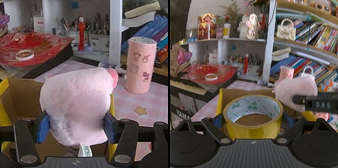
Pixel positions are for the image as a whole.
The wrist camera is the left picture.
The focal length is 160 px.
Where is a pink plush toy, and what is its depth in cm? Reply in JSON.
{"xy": [77, 102], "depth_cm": 11.6}
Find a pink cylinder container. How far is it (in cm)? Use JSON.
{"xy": [140, 65], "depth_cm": 42.8}
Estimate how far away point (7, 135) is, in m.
0.08
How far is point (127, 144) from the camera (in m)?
0.07
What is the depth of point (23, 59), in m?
0.59
